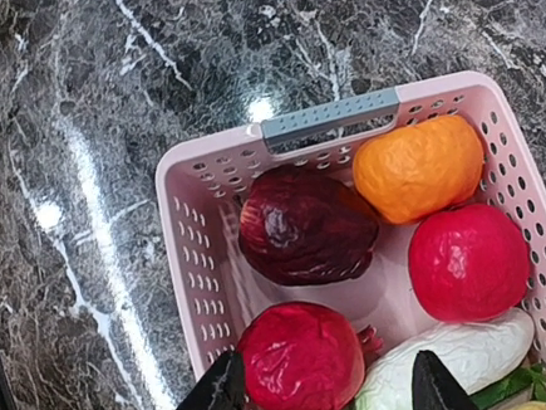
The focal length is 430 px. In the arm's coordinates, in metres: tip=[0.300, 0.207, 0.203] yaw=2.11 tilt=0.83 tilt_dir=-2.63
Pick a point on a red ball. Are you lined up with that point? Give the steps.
Red ball: at (468, 252)
Spot straight below the gripper: (323, 342)
Offset right in the picture: about 0.079 m
Offset up in the picture: about 0.046 m
Picture right, in the arm's axes = (cos(yaw), sin(yaw)) = (cos(2.11), sin(2.11)) = (-0.513, 0.858)
Picture up, in the arm's axes = (-sin(yaw), cos(yaw)) = (-0.858, -0.513)
Move = offset right * picture right + offset up * picture up = 0.079 * (-0.513, 0.858) + 0.046 * (-0.858, -0.513) = (-0.080, 0.044) m
Goal = tip + move = (0.300, 0.207) + (-0.080, 0.044) = (0.220, 0.251) m
Distance to move = sqrt((-0.080)^2 + 0.044^2) = 0.091 m
Lined up (within 0.02 m)? 0.091 >= 0.02, so no
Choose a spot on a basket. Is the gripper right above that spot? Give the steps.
Basket: at (206, 174)
Spot straight below the gripper: (323, 342)
Offset right in the picture: about -0.070 m
Offset up in the picture: about 0.095 m
Picture right, in the arm's axes = (cos(yaw), sin(yaw)) = (cos(2.11), sin(2.11)) = (-0.513, 0.858)
Picture up, in the arm's axes = (-sin(yaw), cos(yaw)) = (-0.858, -0.513)
Move = offset right * picture right + offset up * picture up = -0.070 * (-0.513, 0.858) + 0.095 * (-0.858, -0.513) = (-0.046, -0.109) m
Goal = tip + move = (0.300, 0.207) + (-0.046, -0.109) = (0.254, 0.098) m
Distance to move = sqrt((-0.046)^2 + (-0.109)^2) = 0.118 m
Lined up (within 0.02 m)? 0.118 >= 0.02, so no
